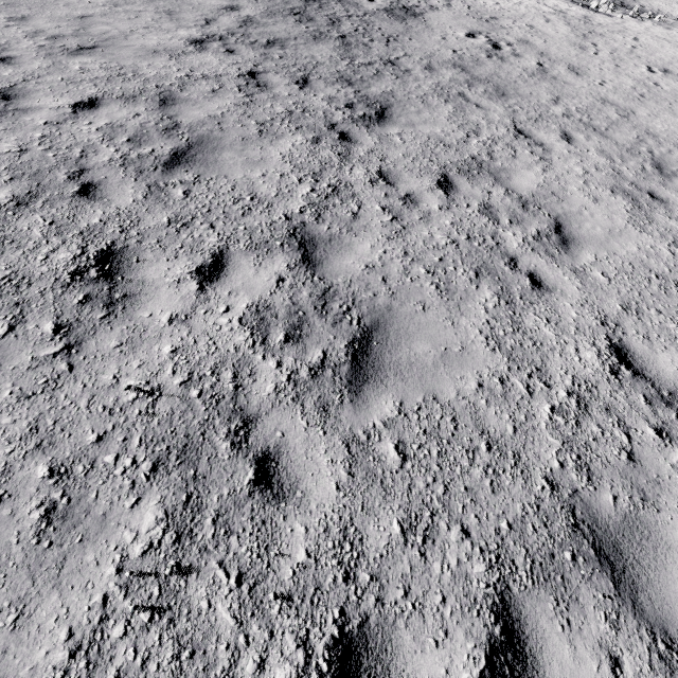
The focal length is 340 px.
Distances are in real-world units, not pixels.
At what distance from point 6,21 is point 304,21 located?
720 cm

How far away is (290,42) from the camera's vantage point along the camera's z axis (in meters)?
8.65

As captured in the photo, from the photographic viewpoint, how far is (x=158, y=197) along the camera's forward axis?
4305 millimetres

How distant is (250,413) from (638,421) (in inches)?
151

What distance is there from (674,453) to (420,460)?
8.42 ft

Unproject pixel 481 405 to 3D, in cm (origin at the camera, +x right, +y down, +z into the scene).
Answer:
(139, 65, 330)

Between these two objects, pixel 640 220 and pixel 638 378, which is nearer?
pixel 638 378

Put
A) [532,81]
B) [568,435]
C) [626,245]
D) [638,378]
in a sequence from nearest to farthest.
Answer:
[568,435] < [638,378] < [626,245] < [532,81]

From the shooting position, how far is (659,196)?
6.32 m

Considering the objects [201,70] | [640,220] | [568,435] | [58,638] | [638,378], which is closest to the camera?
[58,638]

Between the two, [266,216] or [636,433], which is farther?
[266,216]

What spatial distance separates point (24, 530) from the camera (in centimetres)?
224

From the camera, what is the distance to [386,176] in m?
5.49

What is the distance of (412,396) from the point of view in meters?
3.24

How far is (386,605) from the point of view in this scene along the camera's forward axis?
2297 mm

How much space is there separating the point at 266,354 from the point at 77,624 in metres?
2.17

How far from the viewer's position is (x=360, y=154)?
19.0 ft

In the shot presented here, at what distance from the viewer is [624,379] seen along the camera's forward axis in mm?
3723

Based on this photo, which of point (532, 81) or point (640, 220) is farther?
point (532, 81)

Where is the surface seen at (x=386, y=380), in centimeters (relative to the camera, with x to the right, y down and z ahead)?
(46, 41, 329)

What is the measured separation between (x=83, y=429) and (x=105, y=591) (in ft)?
3.76

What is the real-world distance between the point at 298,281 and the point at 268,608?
9.60 feet

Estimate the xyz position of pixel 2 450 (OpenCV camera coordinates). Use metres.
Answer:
(-2.45, 0.81, 2.47)
